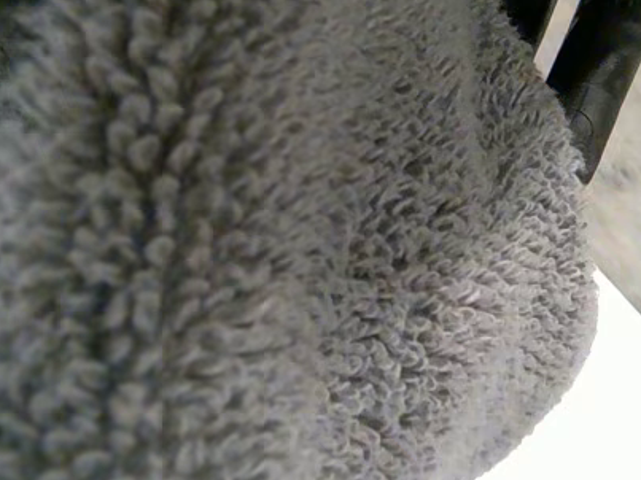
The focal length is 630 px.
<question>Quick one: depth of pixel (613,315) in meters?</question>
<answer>0.494 m</answer>
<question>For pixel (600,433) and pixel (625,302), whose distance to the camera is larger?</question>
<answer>Pixel (625,302)</answer>
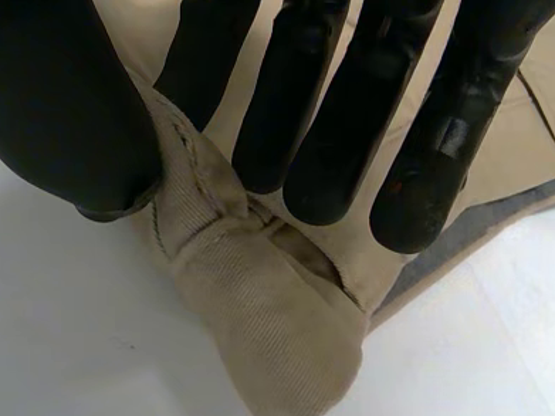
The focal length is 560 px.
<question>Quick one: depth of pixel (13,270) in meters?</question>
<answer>0.135 m</answer>
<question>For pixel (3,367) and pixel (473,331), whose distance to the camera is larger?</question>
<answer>Pixel (473,331)</answer>
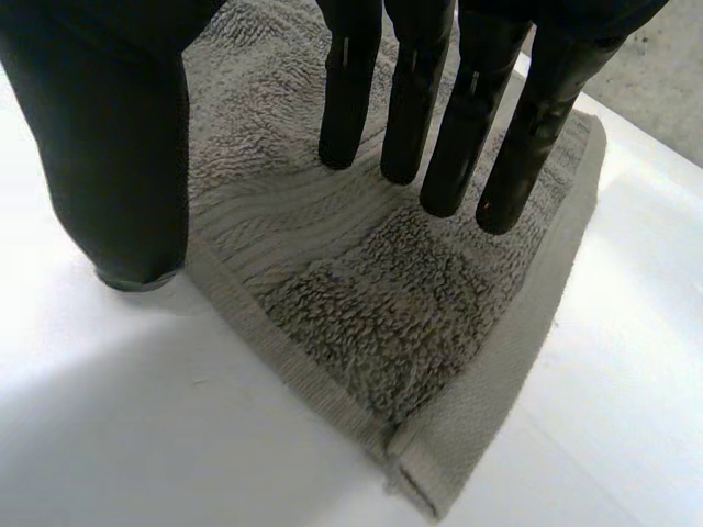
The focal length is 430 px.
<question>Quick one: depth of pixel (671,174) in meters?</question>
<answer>0.396 m</answer>
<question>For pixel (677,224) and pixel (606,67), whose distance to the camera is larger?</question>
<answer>Pixel (606,67)</answer>
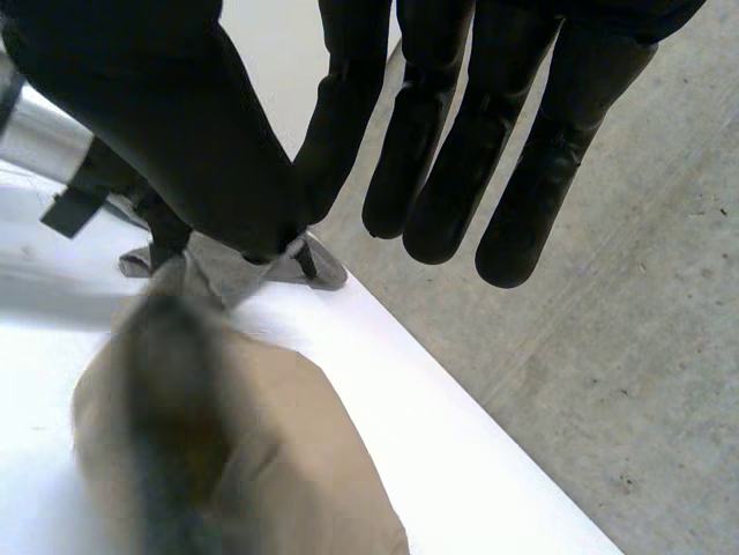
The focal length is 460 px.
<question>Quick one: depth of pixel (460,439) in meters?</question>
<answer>0.612 m</answer>
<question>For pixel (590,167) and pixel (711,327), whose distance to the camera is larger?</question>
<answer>Pixel (590,167)</answer>
